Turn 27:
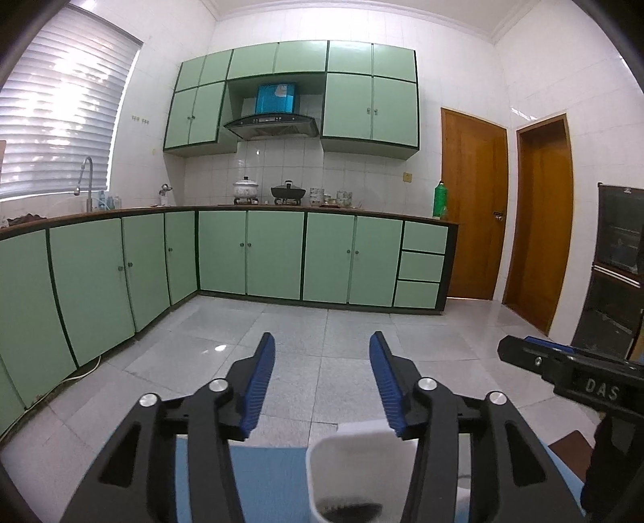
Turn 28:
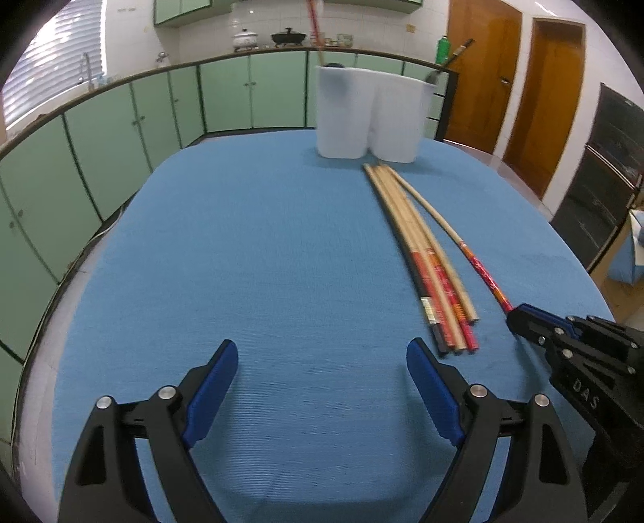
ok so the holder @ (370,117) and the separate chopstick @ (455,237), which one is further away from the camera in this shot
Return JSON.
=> {"value": "holder"}
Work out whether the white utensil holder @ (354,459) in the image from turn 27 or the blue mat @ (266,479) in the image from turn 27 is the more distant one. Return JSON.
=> {"value": "blue mat"}
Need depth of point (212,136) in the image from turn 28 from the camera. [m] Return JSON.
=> {"value_m": 1.83}
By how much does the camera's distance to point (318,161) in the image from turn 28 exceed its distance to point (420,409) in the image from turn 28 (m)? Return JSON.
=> {"value_m": 0.18}
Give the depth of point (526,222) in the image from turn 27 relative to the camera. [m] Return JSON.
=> {"value_m": 1.92}
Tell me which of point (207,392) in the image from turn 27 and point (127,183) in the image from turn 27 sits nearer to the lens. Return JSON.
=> {"value": "point (207,392) in the image from turn 27"}
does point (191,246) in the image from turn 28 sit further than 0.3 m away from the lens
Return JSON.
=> {"value": false}
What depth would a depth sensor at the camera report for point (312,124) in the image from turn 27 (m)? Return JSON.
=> {"value_m": 1.74}
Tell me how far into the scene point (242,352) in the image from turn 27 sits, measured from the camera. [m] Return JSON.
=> {"value_m": 1.26}
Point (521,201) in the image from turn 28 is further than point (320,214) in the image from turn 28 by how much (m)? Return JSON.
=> {"value_m": 0.07}
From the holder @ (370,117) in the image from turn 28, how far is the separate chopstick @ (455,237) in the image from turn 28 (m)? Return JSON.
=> {"value_m": 0.18}
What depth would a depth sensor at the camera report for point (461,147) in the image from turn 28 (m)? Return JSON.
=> {"value_m": 2.01}
